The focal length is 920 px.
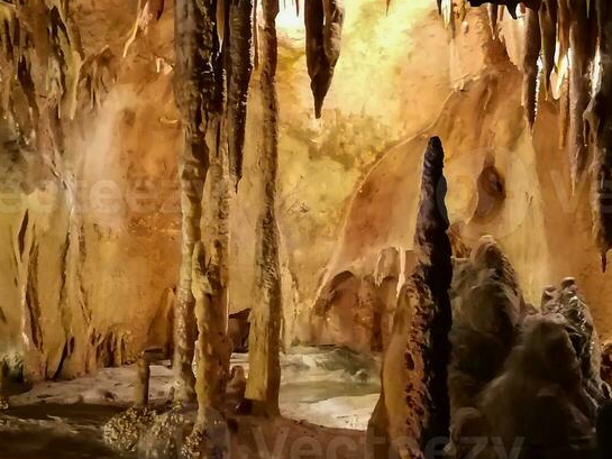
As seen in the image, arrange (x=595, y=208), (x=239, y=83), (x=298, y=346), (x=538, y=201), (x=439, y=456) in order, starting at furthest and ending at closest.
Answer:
(x=298, y=346) > (x=538, y=201) > (x=239, y=83) > (x=595, y=208) > (x=439, y=456)

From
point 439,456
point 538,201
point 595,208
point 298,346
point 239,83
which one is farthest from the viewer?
point 298,346

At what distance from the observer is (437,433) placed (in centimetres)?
557

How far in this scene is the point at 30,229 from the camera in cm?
1222

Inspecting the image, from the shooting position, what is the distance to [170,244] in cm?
1453

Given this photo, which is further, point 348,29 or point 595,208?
point 348,29

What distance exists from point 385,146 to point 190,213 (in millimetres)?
7156

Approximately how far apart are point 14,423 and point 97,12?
19.1 feet

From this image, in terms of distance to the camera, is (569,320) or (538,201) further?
(538,201)

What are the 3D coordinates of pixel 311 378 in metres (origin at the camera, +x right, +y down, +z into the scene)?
(0.06, 2.30, 14.32)

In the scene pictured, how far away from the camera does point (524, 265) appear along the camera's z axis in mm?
13757

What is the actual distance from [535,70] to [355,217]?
836 cm

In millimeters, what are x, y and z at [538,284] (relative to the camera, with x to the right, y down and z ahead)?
(3206, 773, 13499)

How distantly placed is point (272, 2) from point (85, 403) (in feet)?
18.0

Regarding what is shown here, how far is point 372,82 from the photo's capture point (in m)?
15.3

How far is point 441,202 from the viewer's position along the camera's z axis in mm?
5721

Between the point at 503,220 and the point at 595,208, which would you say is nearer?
the point at 595,208

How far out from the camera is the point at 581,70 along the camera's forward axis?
7045 millimetres

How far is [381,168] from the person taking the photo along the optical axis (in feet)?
52.4

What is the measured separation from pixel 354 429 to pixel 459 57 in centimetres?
652

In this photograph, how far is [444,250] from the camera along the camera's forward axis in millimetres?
5638

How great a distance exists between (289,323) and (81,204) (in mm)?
4867

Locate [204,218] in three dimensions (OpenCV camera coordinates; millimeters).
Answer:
(-1011, -112, 9091)
